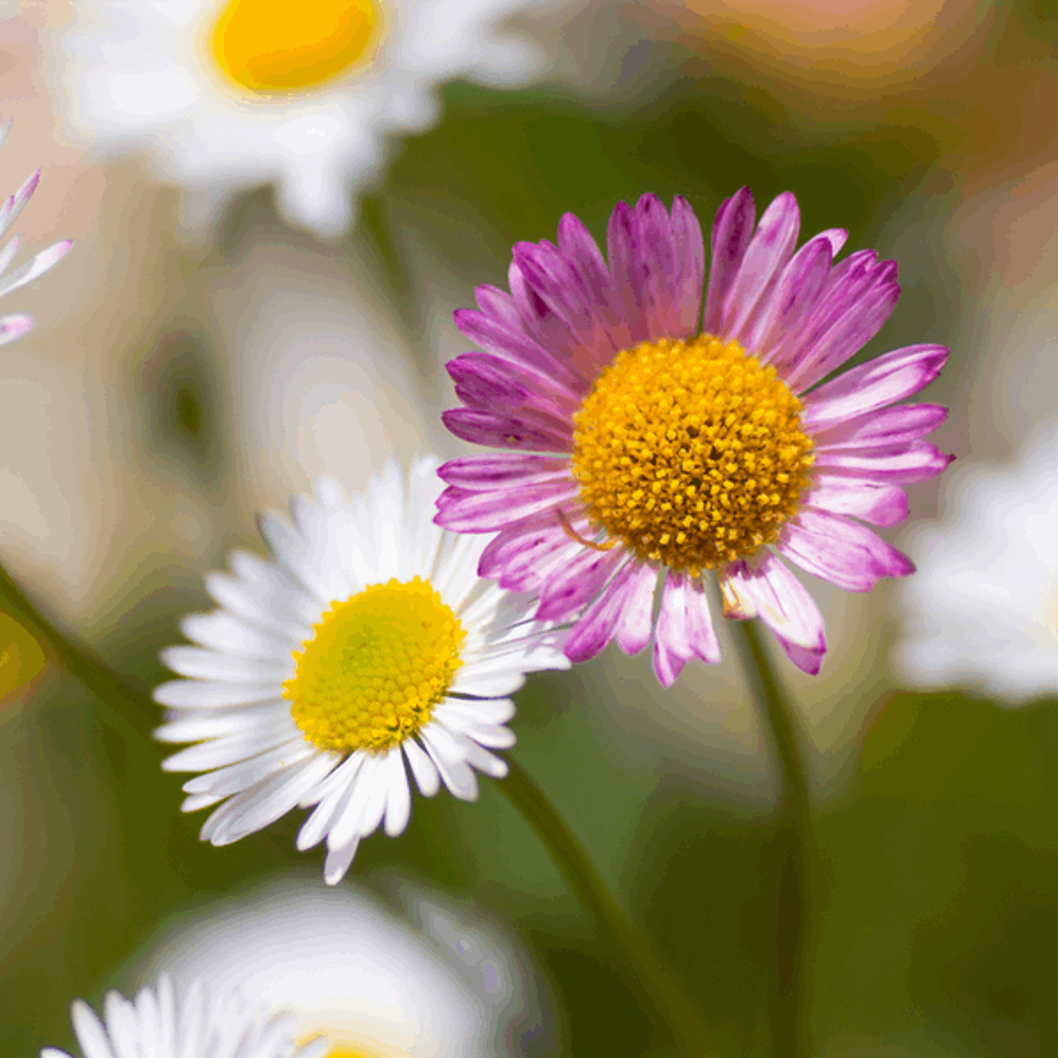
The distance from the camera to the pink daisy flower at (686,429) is 5.9cm.
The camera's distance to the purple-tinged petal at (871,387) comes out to 5.7cm.
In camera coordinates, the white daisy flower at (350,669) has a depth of 6.0cm.
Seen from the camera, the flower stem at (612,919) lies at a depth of 6.2cm.
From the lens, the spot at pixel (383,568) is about 6.6cm away.
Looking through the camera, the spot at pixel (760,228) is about 5.9cm away.
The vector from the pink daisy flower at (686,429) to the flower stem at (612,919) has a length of 1.9cm.
